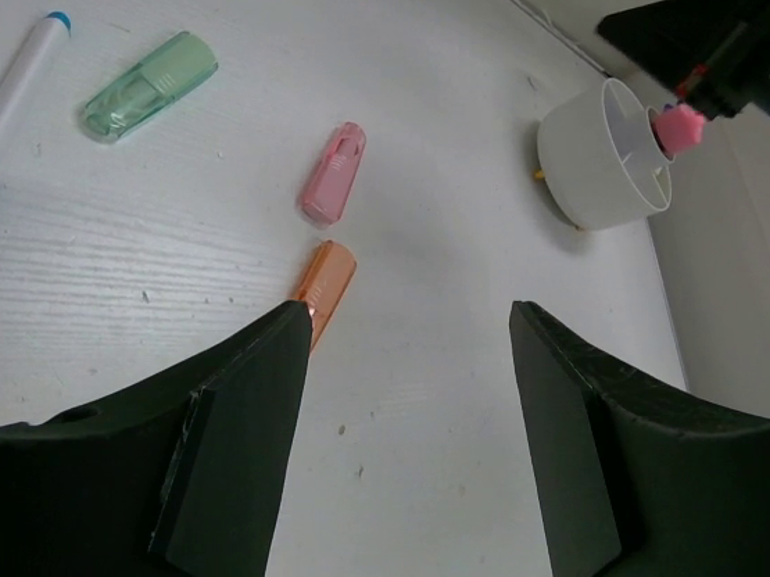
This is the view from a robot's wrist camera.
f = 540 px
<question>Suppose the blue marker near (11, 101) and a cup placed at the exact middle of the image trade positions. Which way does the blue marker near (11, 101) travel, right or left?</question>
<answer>right</answer>
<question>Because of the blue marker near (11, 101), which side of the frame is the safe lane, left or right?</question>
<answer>right</answer>
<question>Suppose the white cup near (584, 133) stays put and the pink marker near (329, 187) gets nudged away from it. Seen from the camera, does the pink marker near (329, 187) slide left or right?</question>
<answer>left</answer>
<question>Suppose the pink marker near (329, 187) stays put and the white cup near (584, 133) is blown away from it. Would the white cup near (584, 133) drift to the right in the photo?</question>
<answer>yes</answer>
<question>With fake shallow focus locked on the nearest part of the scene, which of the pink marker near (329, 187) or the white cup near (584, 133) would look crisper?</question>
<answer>the pink marker</answer>
